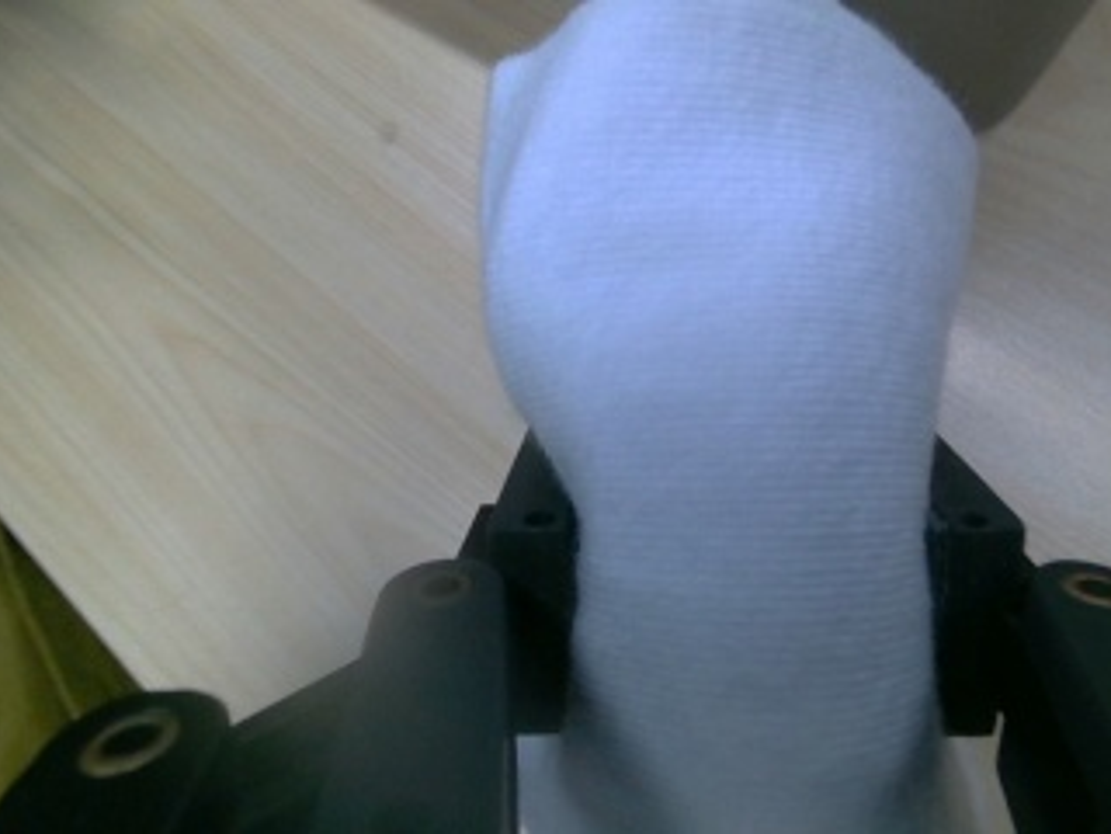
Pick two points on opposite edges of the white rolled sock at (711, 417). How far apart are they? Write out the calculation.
Physical size ≈ 4.3 cm
Edges: (525, 417), (935, 417)
Size in pixels = 935 - 525 = 410 px
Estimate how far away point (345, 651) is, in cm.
17.8
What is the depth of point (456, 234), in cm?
18.3
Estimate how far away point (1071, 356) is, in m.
0.143
